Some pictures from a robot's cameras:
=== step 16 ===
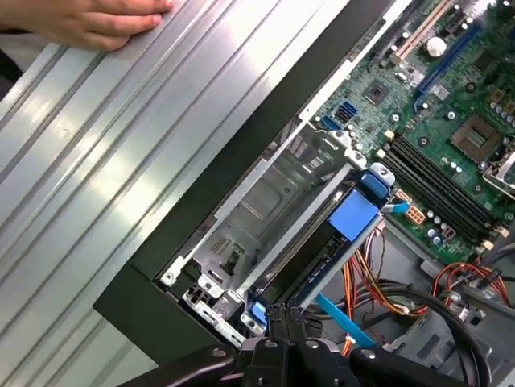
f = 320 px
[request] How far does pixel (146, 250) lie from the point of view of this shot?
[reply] 18.4 cm
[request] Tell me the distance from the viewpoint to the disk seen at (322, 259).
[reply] 20.2 cm
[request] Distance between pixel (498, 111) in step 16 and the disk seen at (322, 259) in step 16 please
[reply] 27.4 cm
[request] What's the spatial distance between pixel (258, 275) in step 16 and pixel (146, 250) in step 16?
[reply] 7.0 cm
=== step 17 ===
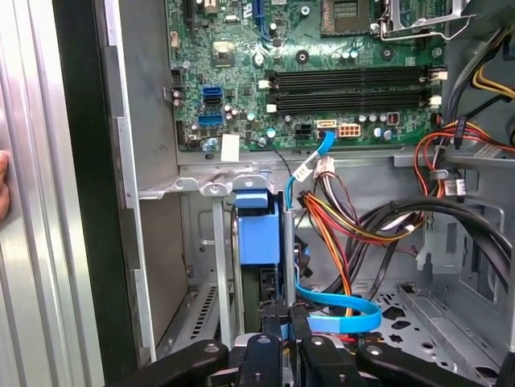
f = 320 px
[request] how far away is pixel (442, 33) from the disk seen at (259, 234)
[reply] 24.8 cm
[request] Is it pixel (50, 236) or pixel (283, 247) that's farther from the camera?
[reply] pixel (50, 236)
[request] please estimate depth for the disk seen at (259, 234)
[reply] 16.8 cm
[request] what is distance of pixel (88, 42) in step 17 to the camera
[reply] 14.0 cm
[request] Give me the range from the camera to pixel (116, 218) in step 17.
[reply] 15.4 cm
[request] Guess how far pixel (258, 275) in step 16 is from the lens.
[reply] 20.2 cm
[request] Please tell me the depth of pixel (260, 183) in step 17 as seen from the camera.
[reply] 16.1 cm
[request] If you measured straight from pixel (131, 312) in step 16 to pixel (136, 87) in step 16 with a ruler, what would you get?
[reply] 26.9 cm
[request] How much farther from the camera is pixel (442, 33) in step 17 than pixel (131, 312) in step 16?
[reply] 8.6 cm
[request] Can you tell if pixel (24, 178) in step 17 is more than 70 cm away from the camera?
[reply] no
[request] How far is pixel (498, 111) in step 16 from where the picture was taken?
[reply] 32.6 cm
